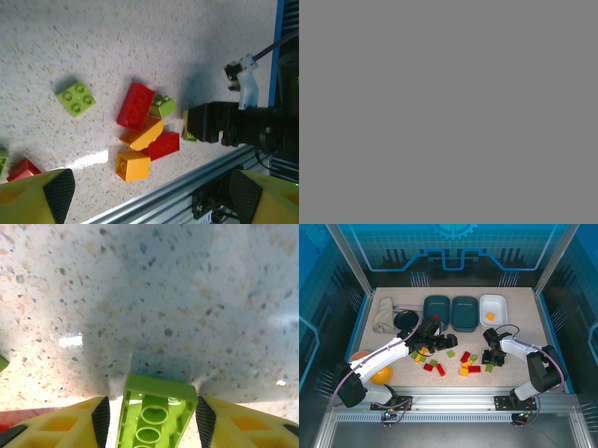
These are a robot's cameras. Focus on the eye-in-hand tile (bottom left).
- Note to self: check how much farther the light green lego located at (156, 415) is from the camera than the spot at (44, 425).
- 22 millimetres
- Note to self: check how much farther the spot at (194, 374) is from the camera than the spot at (154, 236).
- 27 millimetres
- Note to self: check how much farther the spot at (67, 399) is from the camera than the spot at (288, 244).
- 41 millimetres
- how far away is the spot at (184, 325) from the camera in this shot
- 76 millimetres
- I want to know how far the spot at (39, 293) is from the camera.
- 72 millimetres
- How far apart, point to point, are the spot at (39, 293) and the light green lego located at (156, 415)?
- 74 millimetres
- Taking depth into account, what's the distance between the spot at (44, 425) and the spot at (154, 236)?
- 75 millimetres
